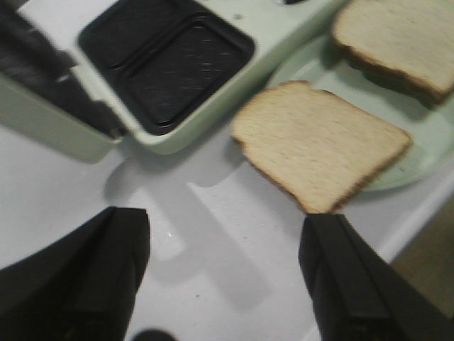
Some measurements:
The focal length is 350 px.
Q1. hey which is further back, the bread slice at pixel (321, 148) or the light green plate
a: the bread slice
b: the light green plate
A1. b

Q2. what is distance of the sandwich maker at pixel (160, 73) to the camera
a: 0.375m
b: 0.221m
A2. a

